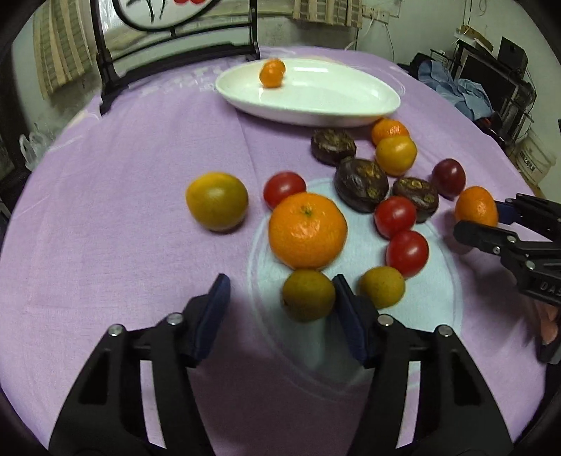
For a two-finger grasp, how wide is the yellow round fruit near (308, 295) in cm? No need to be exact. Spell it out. Three centimetres
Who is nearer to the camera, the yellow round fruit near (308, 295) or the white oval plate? The yellow round fruit
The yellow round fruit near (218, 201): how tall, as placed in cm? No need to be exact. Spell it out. Three centimetres
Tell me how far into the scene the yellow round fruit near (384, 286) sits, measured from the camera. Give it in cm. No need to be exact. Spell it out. Ten centimetres
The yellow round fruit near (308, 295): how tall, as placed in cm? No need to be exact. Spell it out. Two centimetres
